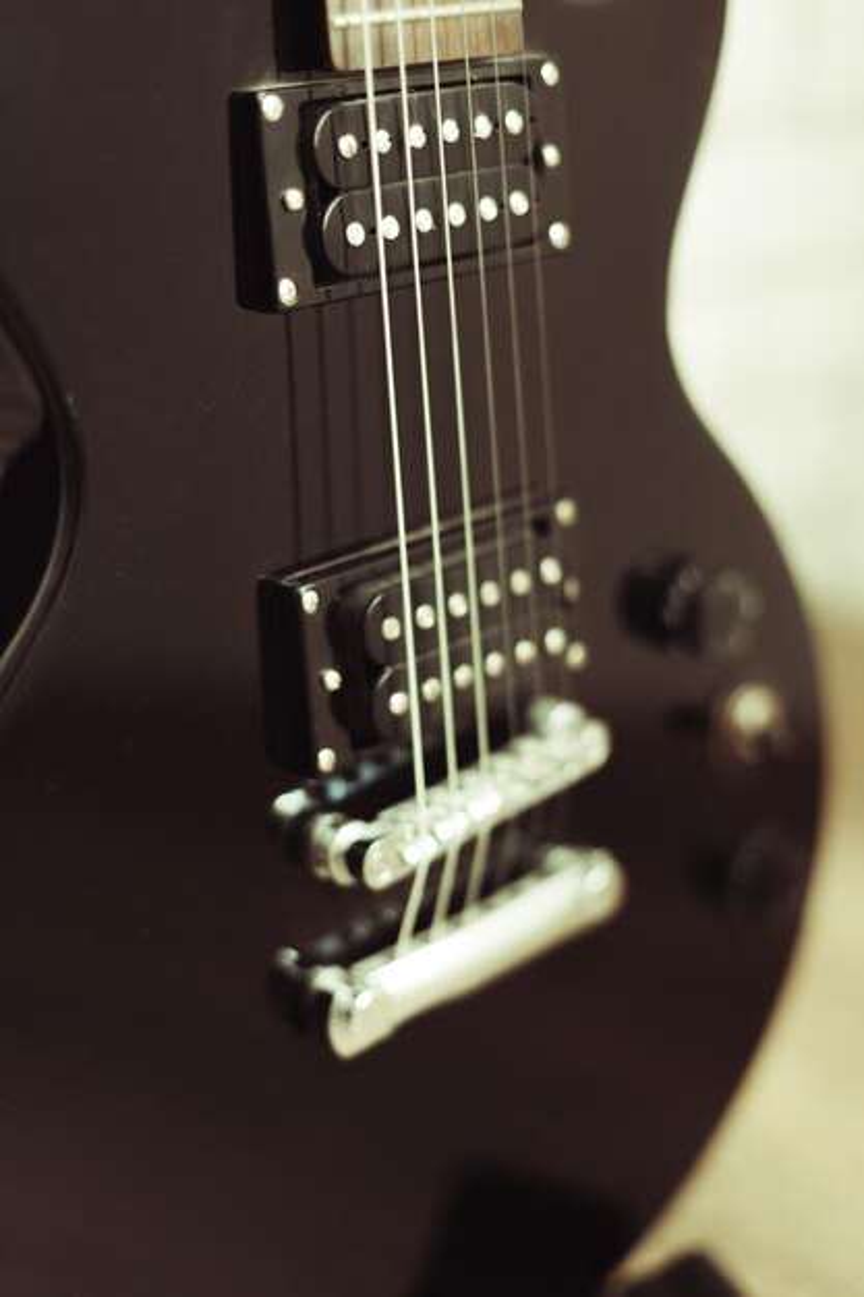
the black knob at (693, 608) est. width: 26 millimeters
the metal hardware at (463, 949) measured length: 90 millimeters
approx. length of the black pickup cover at (342, 185): 83 millimeters
